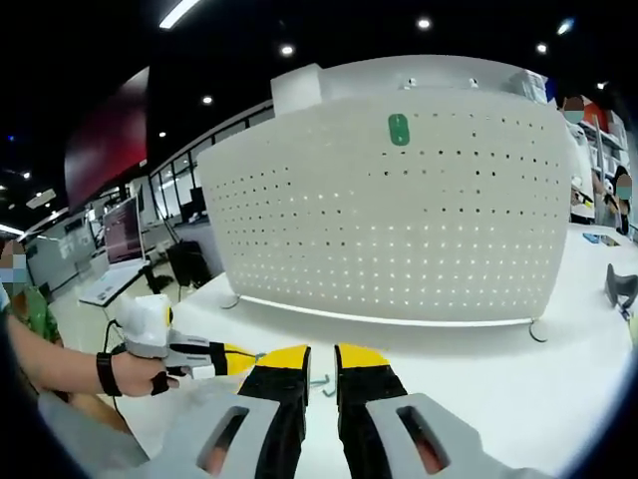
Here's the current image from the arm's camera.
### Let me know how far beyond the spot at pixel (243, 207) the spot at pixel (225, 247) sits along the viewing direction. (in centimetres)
7.0 cm

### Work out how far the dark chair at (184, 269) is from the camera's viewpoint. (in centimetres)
225.0 cm

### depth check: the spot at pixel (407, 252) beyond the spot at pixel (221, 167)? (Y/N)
N

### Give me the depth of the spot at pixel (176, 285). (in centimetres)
238.8 cm

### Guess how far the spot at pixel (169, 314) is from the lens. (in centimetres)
20.1 cm

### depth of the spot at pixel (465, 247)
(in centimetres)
25.3 cm

